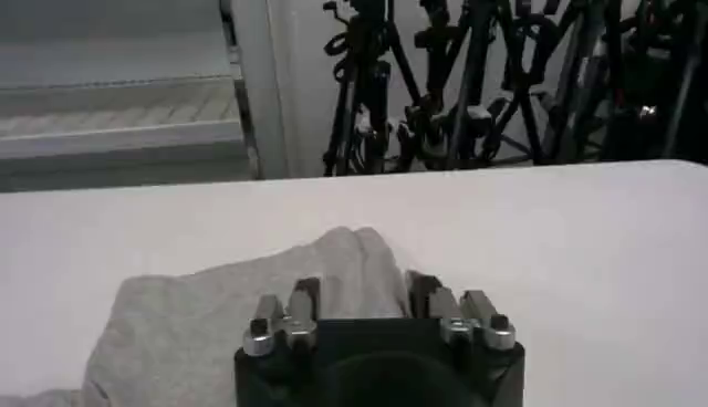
[request] Quick one: pixel x=316, y=73 nearer the lens than pixel x=116, y=25?
[reply] no
[request] Does pixel x=306, y=54 lie farther from the camera than pixel x=194, y=51?
[reply] yes
[request] Pixel x=314, y=75 is how far from the camera? In mm, please. Number only.
[reply] 1144
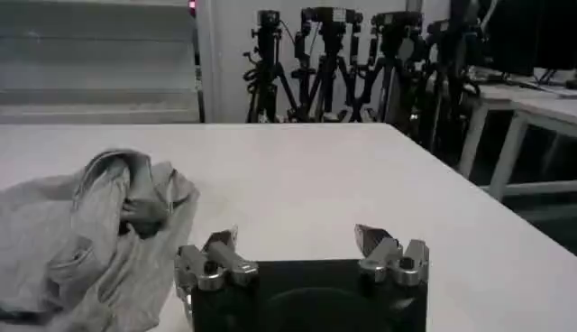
[request] Quick one: pixel x=356, y=26 nearer the lens than pixel x=299, y=164?
[reply] no
[request] Does pixel x=185, y=212 lie farther from the camera than pixel x=149, y=46?
[reply] no
[request] Pixel x=496, y=315 is how far from the camera? In mm, please. Number only.
[reply] 239
